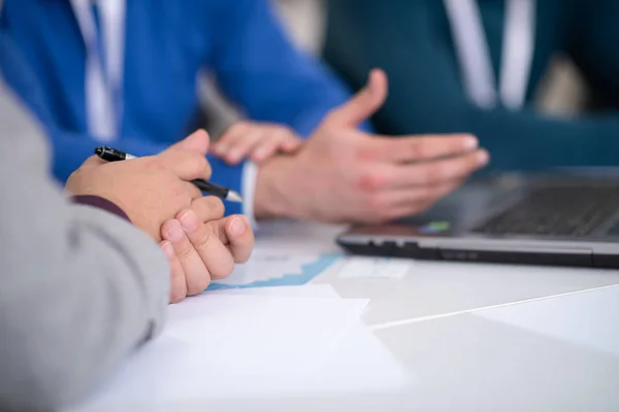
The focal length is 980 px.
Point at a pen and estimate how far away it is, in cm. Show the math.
Pixel: (196, 182)
Opposite edges: (95, 148), (241, 199)
Size in pixels = √((241 − 95)² + (199 − 148)²) = 155 px
Real size ≈ 12.3 cm
Depth = focal length × real size ÷ size in pixels = 980 × 12.3 ÷ 155 = 77.8 cm
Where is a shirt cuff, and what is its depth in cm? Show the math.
Pixel: (249, 192)
Opposite edges: (248, 161), (252, 228)
Size in pixels = √((252 − 248)² + (228 − 161)²) = 67 px
Real size ≈ 6.7 cm
Depth = focal length × real size ÷ size in pixels = 980 × 6.7 ÷ 67 = 98.0 cm
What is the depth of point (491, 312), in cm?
68.2
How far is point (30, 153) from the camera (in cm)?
58.2
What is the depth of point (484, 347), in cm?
63.8
